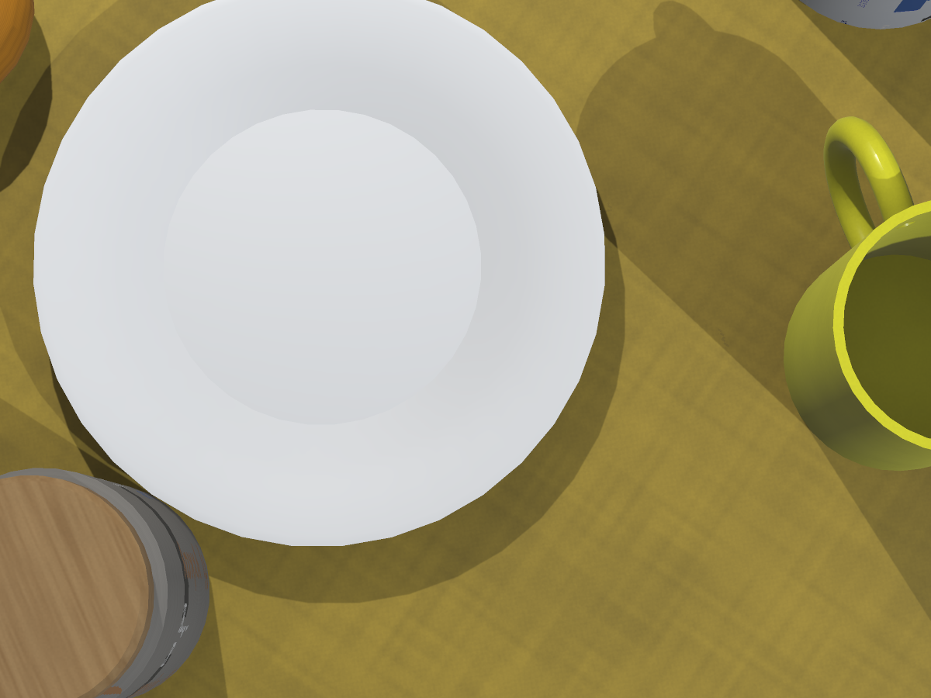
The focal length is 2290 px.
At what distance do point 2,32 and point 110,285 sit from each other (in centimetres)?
8.8

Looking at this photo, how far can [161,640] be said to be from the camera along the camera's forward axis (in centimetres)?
64.3

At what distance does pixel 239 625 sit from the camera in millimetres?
748

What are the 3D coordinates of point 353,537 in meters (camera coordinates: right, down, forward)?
(-0.036, 0.060, 0.732)

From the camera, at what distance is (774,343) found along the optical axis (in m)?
0.757

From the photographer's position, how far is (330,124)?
0.760 m

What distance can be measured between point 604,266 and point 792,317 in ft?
0.210

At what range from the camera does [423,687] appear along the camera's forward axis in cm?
74.6

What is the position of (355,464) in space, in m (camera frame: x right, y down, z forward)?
(-0.036, 0.038, 0.743)

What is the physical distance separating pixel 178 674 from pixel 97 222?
0.150 m

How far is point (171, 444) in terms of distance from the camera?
74.0 cm

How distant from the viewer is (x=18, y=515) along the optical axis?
0.619 metres

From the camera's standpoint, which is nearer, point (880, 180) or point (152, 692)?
point (880, 180)

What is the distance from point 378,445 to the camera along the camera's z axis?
74.6 centimetres

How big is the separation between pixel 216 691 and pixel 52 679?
0.446ft

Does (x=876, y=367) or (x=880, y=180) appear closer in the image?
(x=880, y=180)

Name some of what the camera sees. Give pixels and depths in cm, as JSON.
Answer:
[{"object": "plate", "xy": [319, 266], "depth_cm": 75.6}]
